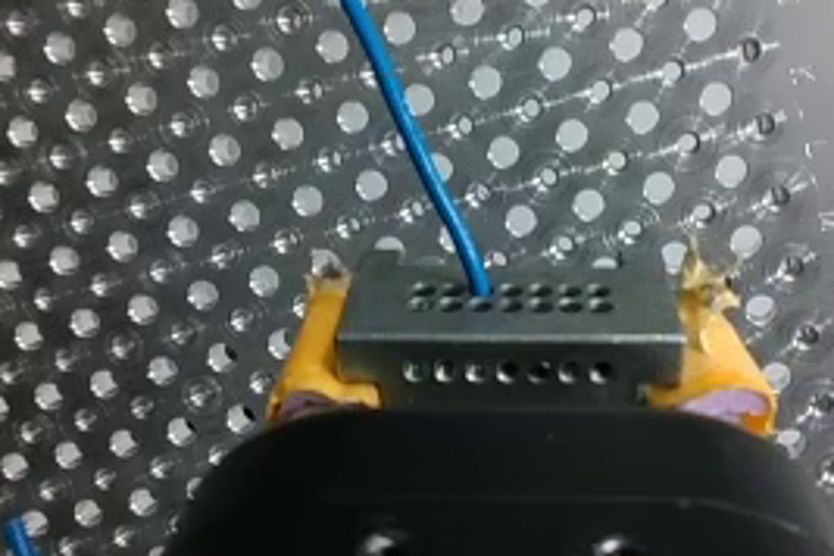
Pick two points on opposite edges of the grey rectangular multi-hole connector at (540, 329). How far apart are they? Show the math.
True span ≈ 4.4 cm
Opposite edges: (342, 329), (679, 329)
Span in the image = 679 - 342 = 337 px
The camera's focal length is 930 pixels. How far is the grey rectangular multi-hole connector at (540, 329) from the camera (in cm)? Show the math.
Depth = focal length * true span / span in the image = 930 * 4.4 / 337 = 12.1 cm
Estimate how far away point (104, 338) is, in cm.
29.3
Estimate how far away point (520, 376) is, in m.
0.123
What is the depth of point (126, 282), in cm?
28.8
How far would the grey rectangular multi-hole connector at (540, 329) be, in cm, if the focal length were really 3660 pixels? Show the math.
Depth = focal length * true span / span in the image = 3660 * 4.4 / 337 = 47.8 cm
